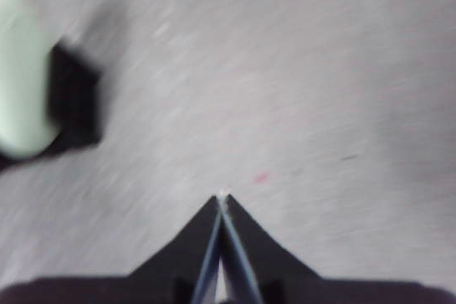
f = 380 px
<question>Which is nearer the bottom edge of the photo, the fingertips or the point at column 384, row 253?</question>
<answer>the point at column 384, row 253</answer>
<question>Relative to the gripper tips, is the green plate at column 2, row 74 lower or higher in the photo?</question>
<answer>higher</answer>
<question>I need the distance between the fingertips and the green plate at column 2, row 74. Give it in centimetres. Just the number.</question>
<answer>31.5</answer>
